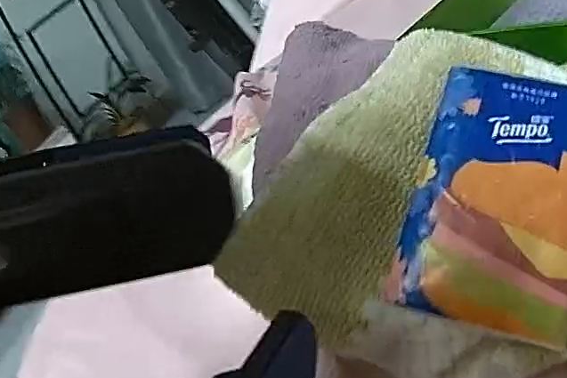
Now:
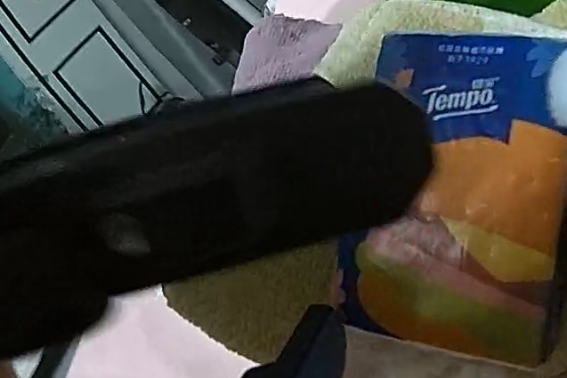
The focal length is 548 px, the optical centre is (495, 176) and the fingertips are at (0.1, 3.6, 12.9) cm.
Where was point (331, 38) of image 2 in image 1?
[376, 55]
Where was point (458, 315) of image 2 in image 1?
[505, 300]
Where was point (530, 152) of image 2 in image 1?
out of view
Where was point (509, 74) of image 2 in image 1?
[561, 115]
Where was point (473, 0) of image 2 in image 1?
[512, 43]
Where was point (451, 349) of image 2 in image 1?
[496, 329]
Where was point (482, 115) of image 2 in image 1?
[539, 144]
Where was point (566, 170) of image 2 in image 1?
out of view
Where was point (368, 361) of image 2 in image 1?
[398, 342]
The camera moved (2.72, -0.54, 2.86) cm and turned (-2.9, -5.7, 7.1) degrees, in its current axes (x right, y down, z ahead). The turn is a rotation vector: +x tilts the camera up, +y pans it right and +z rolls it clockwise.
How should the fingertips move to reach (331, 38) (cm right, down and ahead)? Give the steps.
In image 1: (376, 55)
Lens distortion: noticeable, but triangulation still works here
Without the rotation = (376, 55) rotated by (2.9, 5.7, -7.1) degrees = (415, 40)
Shift in x = 415 − 331 = 84 px
Pixels from centre = 415 − 495 = -80 px
Depth = (focal length × move right − pixels from centre × move ahead) / shift = (548 × 2.72 − (-80) × 2.86) / 84 = (1490.56 − (-228.8)) / 84 = 1719.36 / 84 = 20.5 cm
Right of the camera ≈ -6.5 cm
Down from the camera ≈ -5.4 cm
Offset = (right, down, depth) − fingertips = (-6.5, -5.4, 20.5) − (0.1, 3.6, 12.9) = (-6.6, -9.0, 7.6) cm
Would closing now pinch that exact spot? no
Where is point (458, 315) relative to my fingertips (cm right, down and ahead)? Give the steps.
In image 1: (505, 300)
Lens distortion: small
Without the rotation = (505, 300) rotated by (2.9, 5.7, -7.1) degrees = (573, 267)
Shift in x = 573 − 458 = 115 px
Pixels from centre = 573 − 495 = 78 px
Depth = (focal length × move right − pixels from centre × move ahead) / shift = (548 × 2.72 − 78 × 2.86) / 115 = (1490.56 − 223.08) / 115 = 1267.48 / 115 = 11.0 cm
Right of the camera = (x − centre x) × depth / focal length = (458 − 495) × 11.0 / 548 = -0.7 cm
Down from the camera = (y − centre y) × depth / focal length = (315 − 176) × 11.0 / 548 = 2.8 cm
Offset = (right, down, depth) − fingertips = (-0.7, 2.8, 11.0) − (0.1, 3.6, 12.9) = (-0.8, -0.8, -1.9) cm
Would closing now pinch that exact spot? maybe
